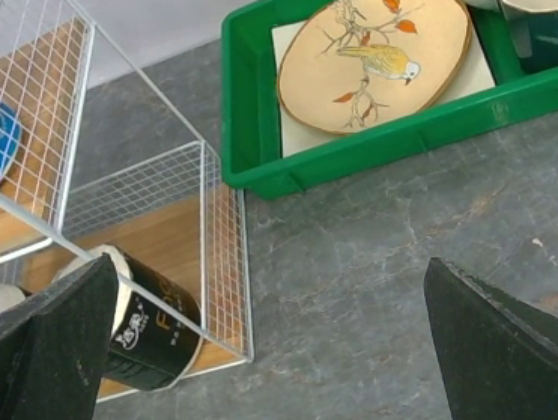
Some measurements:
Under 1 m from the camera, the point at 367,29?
yep
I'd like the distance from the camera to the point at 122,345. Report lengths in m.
roughly 0.460 m
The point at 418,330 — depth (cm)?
roughly 47.1 cm
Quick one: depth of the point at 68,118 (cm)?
roughly 38.4 cm
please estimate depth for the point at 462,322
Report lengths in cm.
roughly 12.1 cm
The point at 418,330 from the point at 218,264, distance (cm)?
roughly 20.5 cm
